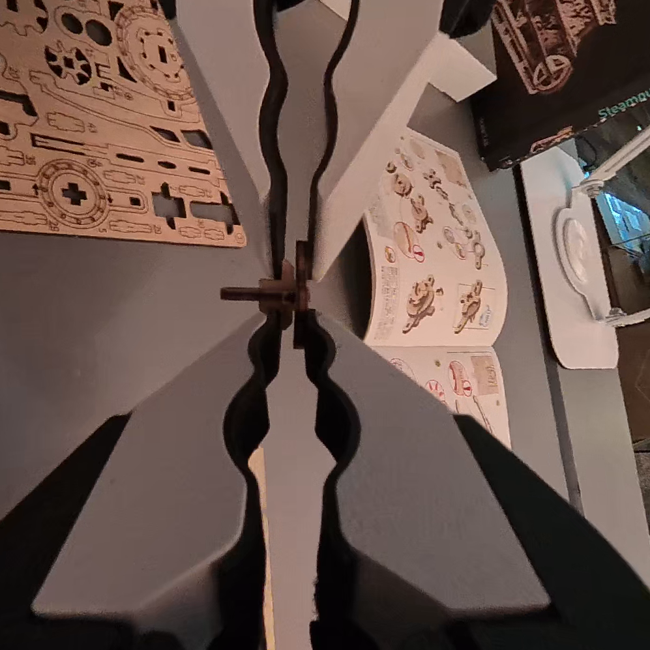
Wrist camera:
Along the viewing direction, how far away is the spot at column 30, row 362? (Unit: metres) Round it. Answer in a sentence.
The distance from the camera to the spot at column 30, row 362 is 0.16 m.

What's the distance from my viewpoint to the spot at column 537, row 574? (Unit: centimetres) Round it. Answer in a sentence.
Measured from the camera, the spot at column 537, row 574 is 7 cm away.

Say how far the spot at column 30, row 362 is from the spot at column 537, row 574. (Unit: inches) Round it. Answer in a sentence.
The estimated distance from the spot at column 537, row 574 to the spot at column 30, row 362 is 6 in.

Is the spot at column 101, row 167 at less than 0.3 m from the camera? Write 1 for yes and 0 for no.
1

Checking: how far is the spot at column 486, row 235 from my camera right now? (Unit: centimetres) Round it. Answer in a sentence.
The camera is separated from the spot at column 486, row 235 by 38 cm.

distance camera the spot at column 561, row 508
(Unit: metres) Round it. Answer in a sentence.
From the lens, the spot at column 561, row 508 is about 0.08 m away.

